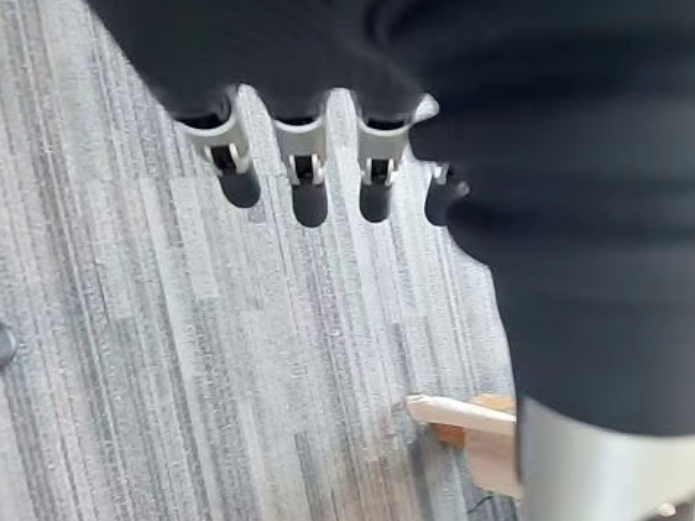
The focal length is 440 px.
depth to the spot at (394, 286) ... 79.8 centimeters
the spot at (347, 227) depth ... 76.1 centimeters
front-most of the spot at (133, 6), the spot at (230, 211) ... the spot at (133, 6)
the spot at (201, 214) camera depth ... 64.2 centimeters
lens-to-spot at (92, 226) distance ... 57.5 centimeters
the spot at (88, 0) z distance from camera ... 7.8 centimeters
